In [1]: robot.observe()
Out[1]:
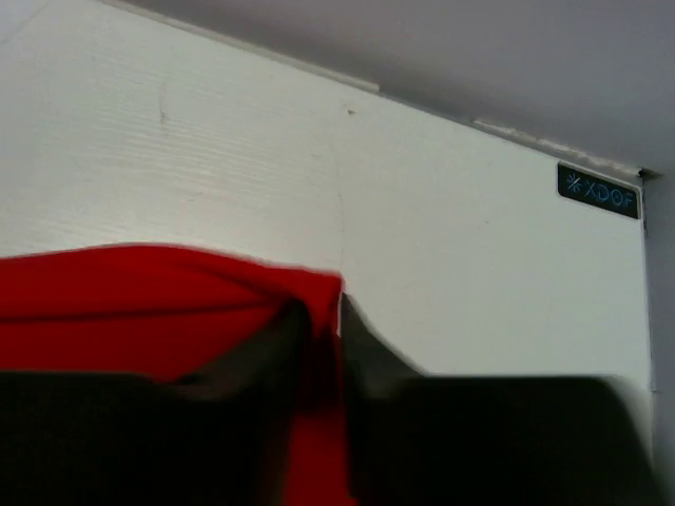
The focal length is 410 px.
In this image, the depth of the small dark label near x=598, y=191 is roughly 40.1 centimetres.
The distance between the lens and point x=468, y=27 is 27.2 centimetres.
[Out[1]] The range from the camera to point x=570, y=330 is 35.6 centimetres.
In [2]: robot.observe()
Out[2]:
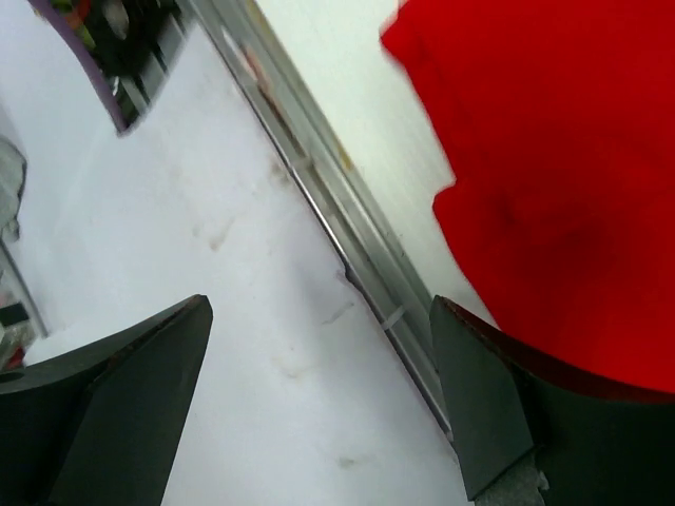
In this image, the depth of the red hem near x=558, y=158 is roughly 14.4 centimetres.
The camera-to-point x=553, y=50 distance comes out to 13.6 centimetres.
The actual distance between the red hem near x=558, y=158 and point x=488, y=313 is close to 7.0 centimetres.
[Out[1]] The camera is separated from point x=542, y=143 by 38.5 centimetres.
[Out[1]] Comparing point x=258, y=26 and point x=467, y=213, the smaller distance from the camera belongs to point x=258, y=26.
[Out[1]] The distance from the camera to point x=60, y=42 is 24.9 centimetres.
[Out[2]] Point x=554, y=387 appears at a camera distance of 7.0 centimetres.
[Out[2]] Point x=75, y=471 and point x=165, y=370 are 3.8 centimetres apart.
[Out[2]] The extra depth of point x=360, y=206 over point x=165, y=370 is 9.2 centimetres.
